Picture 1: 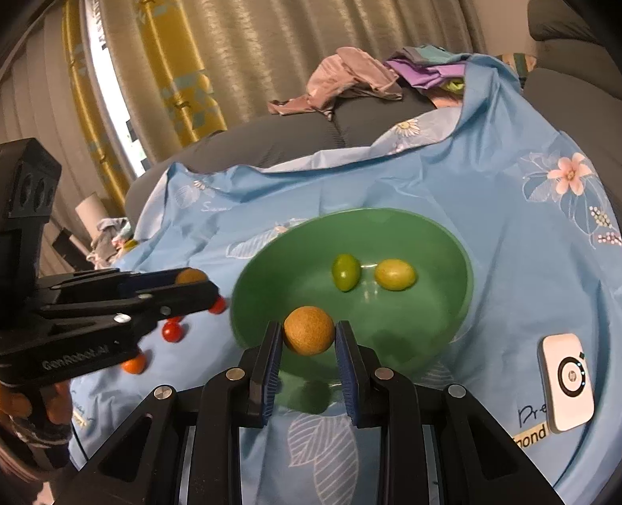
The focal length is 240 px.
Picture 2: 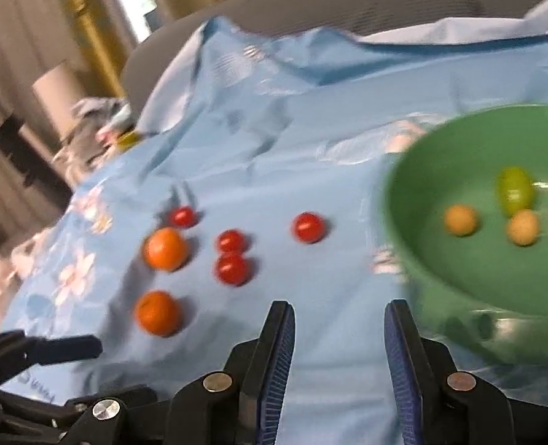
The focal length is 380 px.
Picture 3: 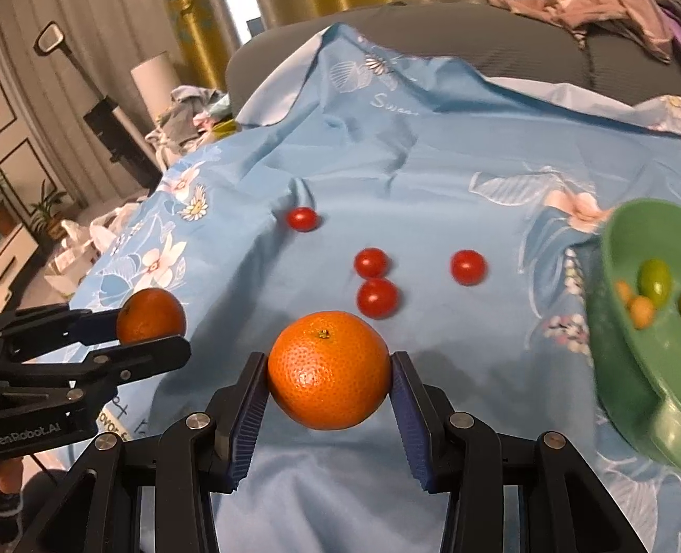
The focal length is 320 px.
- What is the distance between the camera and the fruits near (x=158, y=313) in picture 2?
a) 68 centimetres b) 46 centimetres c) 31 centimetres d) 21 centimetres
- c
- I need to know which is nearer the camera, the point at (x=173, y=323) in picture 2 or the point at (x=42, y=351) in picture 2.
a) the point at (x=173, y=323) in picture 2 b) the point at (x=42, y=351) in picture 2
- b
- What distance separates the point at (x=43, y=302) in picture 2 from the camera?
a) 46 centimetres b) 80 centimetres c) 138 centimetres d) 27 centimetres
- a
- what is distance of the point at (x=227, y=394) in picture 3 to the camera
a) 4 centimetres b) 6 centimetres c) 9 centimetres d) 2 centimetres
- c
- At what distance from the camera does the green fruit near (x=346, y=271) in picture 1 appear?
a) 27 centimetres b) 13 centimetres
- a
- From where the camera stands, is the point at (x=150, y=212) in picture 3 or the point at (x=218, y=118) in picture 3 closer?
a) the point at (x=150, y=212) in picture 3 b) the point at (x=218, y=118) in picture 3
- a
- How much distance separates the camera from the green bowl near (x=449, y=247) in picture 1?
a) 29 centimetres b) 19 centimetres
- b
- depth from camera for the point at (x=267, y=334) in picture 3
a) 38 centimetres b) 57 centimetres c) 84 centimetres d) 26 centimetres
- d
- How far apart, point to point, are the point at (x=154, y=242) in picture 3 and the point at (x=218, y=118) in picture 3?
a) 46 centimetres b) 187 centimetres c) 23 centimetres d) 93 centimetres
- a
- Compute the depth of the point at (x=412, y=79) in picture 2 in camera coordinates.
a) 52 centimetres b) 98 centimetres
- a
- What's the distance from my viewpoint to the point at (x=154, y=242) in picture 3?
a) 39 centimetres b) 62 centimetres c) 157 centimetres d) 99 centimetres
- a
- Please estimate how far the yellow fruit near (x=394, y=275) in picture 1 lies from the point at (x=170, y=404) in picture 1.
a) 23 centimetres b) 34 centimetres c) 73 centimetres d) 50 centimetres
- a
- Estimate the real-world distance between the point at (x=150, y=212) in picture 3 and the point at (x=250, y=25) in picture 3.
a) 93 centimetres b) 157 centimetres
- a
